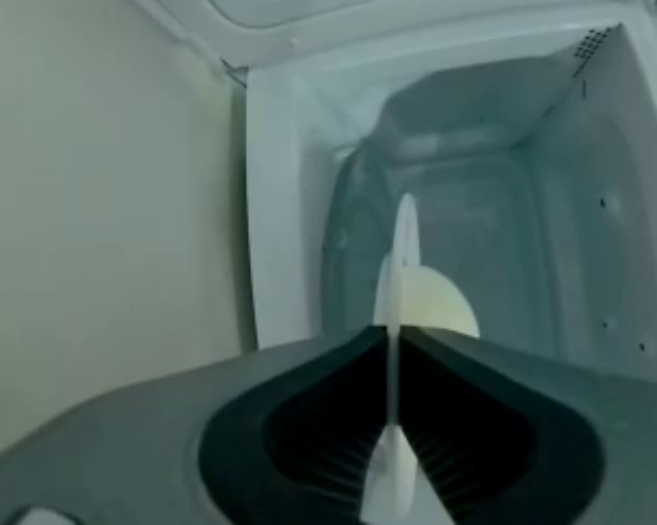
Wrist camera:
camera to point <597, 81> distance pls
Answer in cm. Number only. 12.7
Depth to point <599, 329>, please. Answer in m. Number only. 0.235
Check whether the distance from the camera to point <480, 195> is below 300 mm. no
